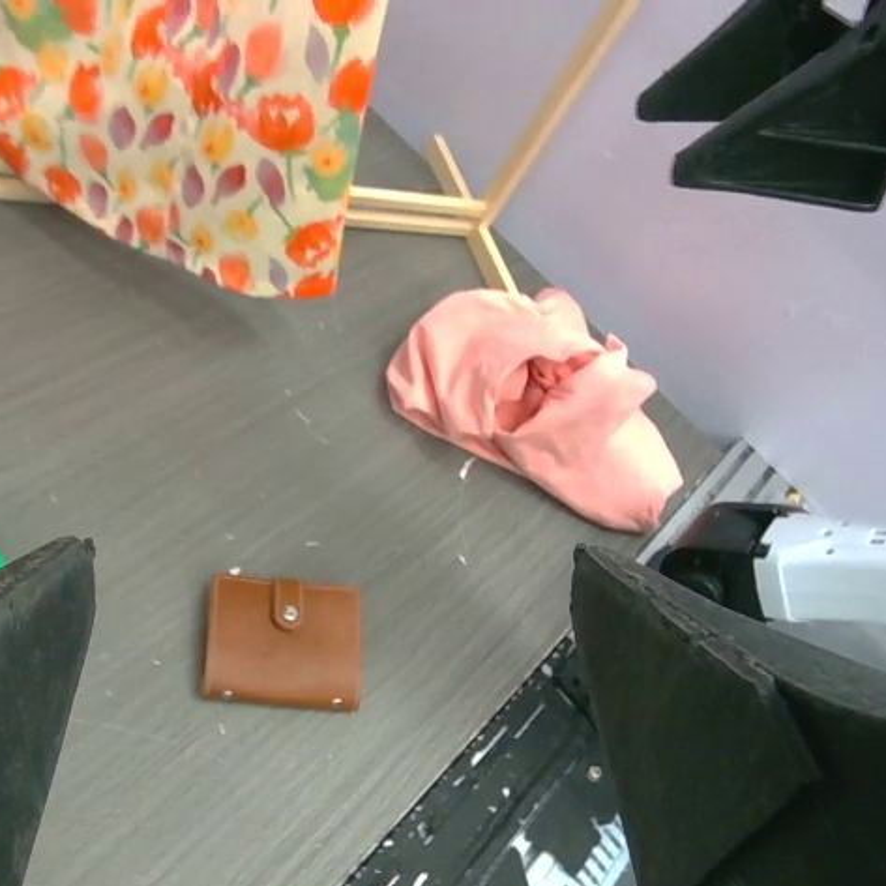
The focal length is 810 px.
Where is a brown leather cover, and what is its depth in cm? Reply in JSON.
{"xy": [281, 619], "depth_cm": 53.0}
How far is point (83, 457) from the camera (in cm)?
56.2
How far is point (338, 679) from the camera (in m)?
0.524
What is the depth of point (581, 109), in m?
0.812
